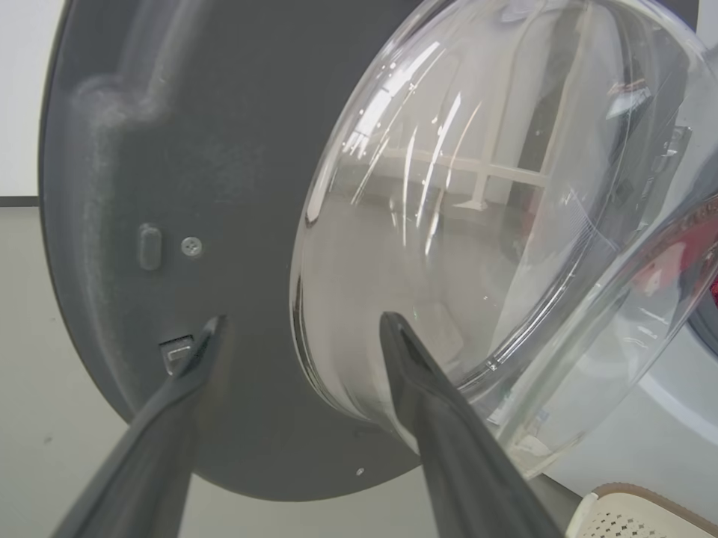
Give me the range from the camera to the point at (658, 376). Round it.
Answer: Around 0.45 m
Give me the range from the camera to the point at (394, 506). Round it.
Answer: Around 0.50 m
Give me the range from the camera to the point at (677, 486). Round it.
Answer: Around 0.46 m
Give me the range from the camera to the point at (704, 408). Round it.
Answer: Around 0.42 m
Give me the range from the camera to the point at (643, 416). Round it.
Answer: Around 0.47 m
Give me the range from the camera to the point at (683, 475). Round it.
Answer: Around 0.45 m
